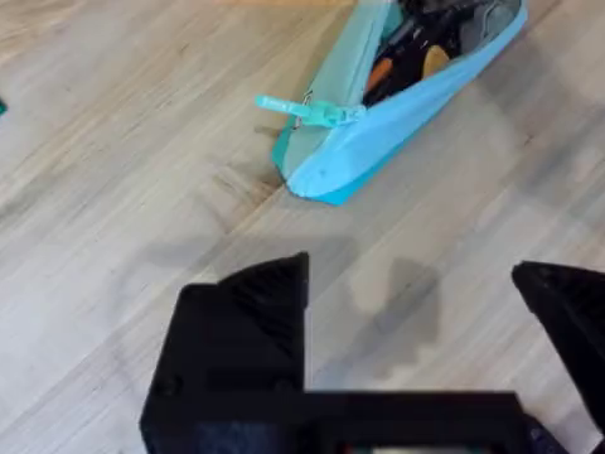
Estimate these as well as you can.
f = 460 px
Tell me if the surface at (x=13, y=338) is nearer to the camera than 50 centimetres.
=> yes
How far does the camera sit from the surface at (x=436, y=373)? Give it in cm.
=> 39.5 centimetres
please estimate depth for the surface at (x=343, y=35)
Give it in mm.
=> 349 millimetres
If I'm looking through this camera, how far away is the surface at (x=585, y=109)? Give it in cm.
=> 44.1 centimetres
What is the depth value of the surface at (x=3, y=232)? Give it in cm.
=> 37.0 centimetres
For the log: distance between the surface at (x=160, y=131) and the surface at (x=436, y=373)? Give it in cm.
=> 31.5 centimetres
